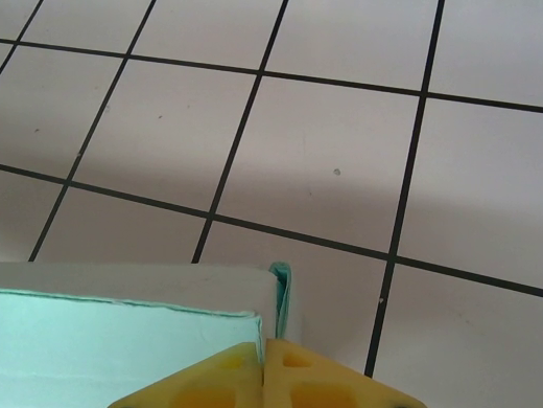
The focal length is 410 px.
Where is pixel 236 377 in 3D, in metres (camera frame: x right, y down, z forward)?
(-0.006, 0.031, 0.073)

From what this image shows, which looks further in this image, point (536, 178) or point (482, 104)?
point (482, 104)

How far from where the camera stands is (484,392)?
18.2 cm

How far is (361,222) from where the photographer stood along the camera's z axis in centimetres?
21.9

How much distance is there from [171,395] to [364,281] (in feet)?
0.506

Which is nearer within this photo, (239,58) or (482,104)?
(482,104)

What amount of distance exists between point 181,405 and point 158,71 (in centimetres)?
25.2

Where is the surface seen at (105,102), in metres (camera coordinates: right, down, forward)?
(-0.112, -0.069, 0.276)

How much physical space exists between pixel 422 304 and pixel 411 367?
30 millimetres

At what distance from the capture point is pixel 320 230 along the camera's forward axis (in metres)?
0.221

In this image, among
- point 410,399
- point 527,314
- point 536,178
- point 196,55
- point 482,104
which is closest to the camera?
point 410,399

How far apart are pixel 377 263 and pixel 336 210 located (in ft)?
0.114

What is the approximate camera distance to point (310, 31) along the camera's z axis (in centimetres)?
27.3

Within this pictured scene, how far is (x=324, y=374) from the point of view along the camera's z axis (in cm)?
7.4

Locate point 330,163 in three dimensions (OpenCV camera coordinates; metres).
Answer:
(0.033, -0.023, 0.235)

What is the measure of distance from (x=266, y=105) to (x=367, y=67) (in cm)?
6.5

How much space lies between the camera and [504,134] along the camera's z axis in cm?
22.7

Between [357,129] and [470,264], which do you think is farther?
[357,129]

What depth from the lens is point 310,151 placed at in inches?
9.43

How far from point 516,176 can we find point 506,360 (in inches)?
3.63

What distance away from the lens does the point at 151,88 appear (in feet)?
0.900

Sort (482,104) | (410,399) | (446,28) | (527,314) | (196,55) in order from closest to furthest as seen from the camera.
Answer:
1. (410,399)
2. (527,314)
3. (482,104)
4. (446,28)
5. (196,55)

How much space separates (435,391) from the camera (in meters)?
0.185
